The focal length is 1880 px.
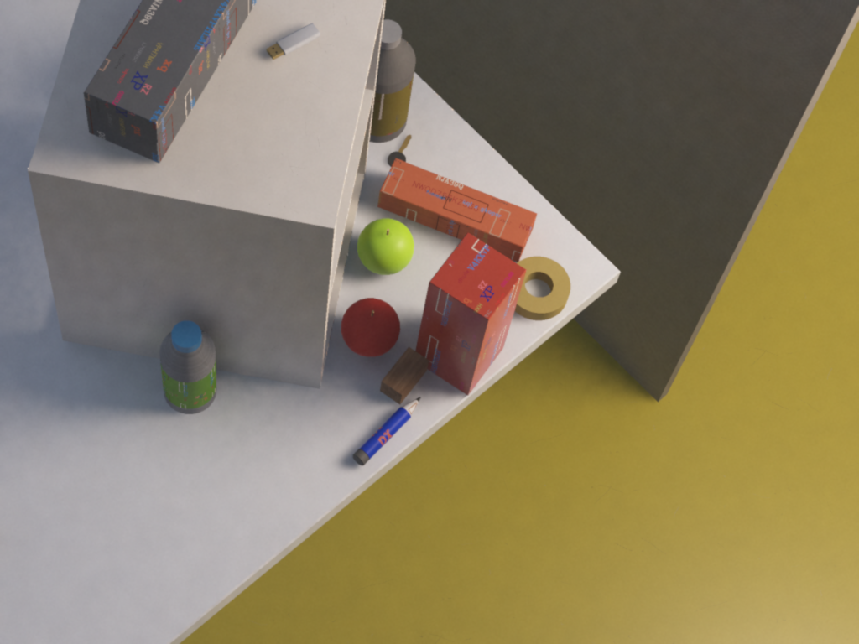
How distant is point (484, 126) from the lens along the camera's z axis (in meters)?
2.791

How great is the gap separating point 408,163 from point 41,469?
1.732 feet

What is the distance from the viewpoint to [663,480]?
2.858m

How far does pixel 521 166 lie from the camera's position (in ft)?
9.119

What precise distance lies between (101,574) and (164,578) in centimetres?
6.5

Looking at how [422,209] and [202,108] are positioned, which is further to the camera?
[422,209]

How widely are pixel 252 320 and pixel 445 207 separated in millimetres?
302

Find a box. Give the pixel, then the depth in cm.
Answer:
(468, 312), 187.6 cm

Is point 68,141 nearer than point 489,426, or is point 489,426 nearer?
point 68,141

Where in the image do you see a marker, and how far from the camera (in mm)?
(384,433), 1990 mm

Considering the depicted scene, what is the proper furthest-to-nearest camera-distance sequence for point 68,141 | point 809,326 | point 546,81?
point 809,326
point 546,81
point 68,141

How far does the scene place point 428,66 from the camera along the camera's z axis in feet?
9.230

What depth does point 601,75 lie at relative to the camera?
2447 millimetres

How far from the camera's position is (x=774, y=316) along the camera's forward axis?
9.831 feet

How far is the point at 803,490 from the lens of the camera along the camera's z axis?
287.1cm

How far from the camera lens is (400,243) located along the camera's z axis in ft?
6.714

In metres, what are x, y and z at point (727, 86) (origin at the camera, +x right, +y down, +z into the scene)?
(0.356, -0.281, 2.239)

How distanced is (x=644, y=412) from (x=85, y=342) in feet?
3.734

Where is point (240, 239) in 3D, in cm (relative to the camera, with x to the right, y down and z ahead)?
(-17.6, -7.7, 174.4)
